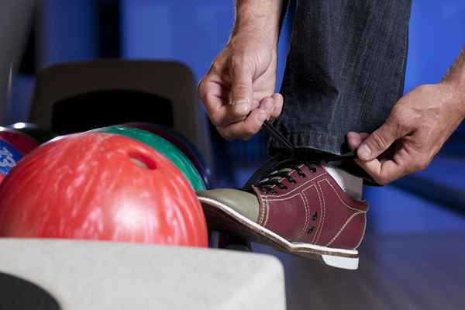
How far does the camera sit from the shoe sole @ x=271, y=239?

1.47 m

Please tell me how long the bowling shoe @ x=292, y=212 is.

0.25 m

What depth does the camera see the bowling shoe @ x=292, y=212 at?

1.53 m

